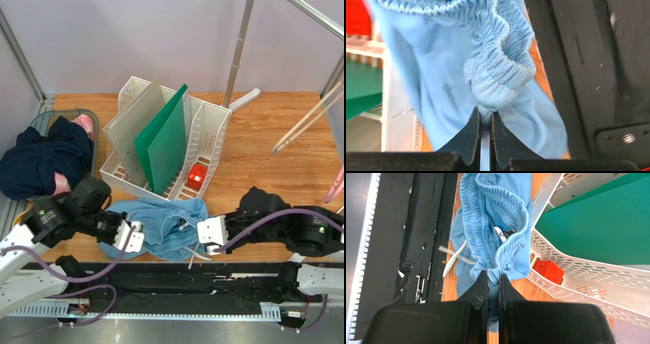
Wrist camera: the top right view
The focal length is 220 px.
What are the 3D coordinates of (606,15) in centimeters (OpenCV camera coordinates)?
(13.0, -8.5, 26.8)

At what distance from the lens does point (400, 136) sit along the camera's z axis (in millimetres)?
309

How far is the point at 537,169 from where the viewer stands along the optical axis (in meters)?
0.033

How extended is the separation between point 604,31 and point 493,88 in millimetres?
204

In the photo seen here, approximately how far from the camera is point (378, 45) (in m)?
0.359

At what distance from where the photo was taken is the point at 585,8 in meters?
0.274

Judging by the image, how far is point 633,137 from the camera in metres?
0.276

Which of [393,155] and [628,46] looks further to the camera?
[628,46]

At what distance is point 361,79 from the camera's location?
29.8 cm

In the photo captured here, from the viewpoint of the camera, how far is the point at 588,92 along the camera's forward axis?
28.8 cm

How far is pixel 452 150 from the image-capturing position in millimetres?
80

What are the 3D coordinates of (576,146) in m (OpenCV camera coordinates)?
(0.108, 0.085, 0.304)

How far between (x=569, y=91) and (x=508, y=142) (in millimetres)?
228

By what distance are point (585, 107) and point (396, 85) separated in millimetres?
251

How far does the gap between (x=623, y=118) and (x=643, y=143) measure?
3.7 cm

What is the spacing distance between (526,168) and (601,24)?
281mm

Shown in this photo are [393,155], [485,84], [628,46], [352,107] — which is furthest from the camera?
[628,46]

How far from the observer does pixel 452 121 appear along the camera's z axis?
300mm

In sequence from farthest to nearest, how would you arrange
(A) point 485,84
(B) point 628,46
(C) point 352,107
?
(B) point 628,46, (C) point 352,107, (A) point 485,84

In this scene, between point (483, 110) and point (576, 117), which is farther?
point (576, 117)

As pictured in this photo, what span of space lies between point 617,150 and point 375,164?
311 mm

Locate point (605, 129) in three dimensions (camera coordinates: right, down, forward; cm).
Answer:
(13.9, 5.7, 28.7)

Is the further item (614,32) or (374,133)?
(374,133)
